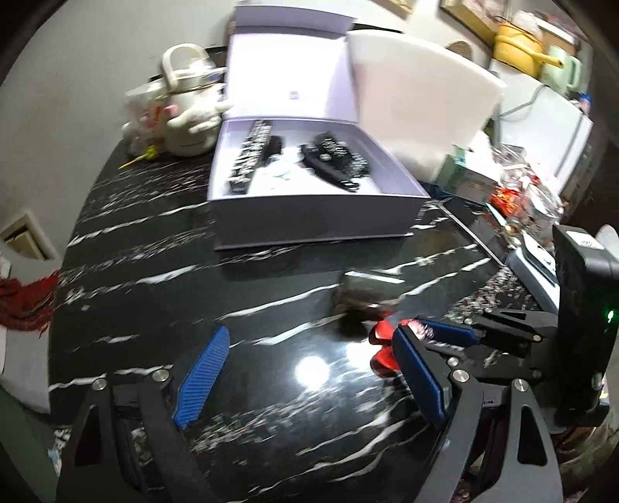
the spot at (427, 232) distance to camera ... 285 mm
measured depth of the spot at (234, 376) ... 149 mm
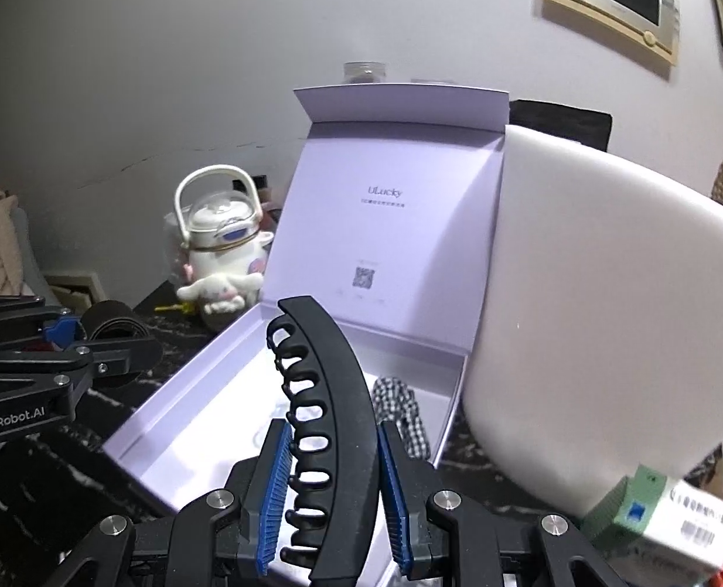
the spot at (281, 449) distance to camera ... 96 mm
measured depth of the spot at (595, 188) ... 155 mm
